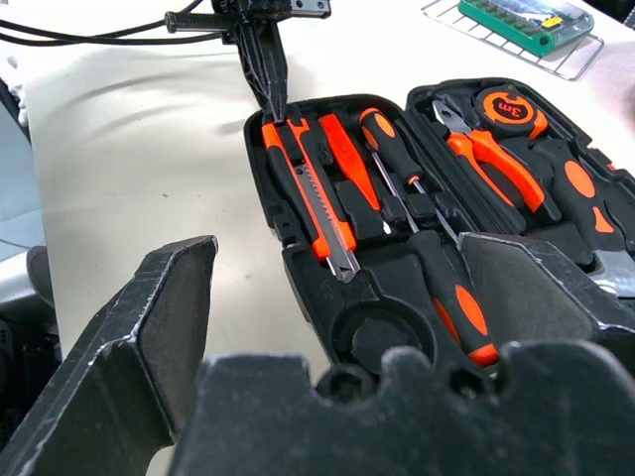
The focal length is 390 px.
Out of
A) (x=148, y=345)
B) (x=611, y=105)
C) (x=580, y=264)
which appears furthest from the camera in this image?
(x=611, y=105)

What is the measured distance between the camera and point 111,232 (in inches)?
11.10

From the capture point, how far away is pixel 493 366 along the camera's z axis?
21.0 centimetres

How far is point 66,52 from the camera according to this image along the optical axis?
41.2cm

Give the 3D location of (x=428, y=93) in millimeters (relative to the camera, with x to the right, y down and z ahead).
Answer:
(108, -134, 364)

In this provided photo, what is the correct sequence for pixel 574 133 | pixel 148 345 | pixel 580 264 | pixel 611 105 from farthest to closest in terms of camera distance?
1. pixel 611 105
2. pixel 574 133
3. pixel 580 264
4. pixel 148 345

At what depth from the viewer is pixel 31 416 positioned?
0.052m

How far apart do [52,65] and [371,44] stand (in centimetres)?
35.5

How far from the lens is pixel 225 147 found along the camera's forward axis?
34.4cm

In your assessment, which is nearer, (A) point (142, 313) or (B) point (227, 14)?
(A) point (142, 313)

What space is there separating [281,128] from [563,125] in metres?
0.255

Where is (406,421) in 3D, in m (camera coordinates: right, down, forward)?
(0.010, 0.020, 0.042)

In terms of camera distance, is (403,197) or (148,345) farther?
(403,197)

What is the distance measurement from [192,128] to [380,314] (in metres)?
0.239

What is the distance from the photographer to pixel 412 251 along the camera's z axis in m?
0.264

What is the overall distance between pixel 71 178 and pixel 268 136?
0.530ft

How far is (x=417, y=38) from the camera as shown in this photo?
0.499 meters

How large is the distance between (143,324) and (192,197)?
259 mm

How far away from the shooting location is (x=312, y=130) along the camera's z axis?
315mm

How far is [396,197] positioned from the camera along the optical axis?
28.7 centimetres

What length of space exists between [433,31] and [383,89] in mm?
167

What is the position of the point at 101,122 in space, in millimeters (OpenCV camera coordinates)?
(-191, -104, 352)

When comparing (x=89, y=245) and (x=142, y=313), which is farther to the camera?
(x=89, y=245)
